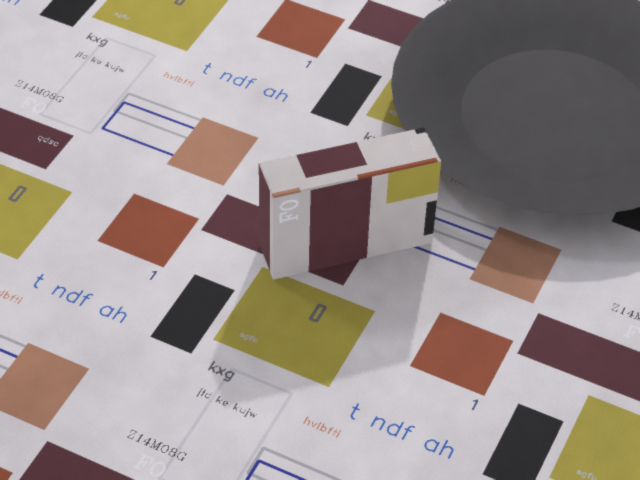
Depth of the box at pixel x=348, y=202 from the viewer?
Answer:
It's about 841 mm away.
Depth of point x=377, y=228 from the viewer?
Answer:
It's about 864 mm away.
Depth of point x=349, y=160 from the viewer?
Answer:
It's about 838 mm away.
Depth of point x=91, y=50 from the viewer?
Answer:
It's about 981 mm away.
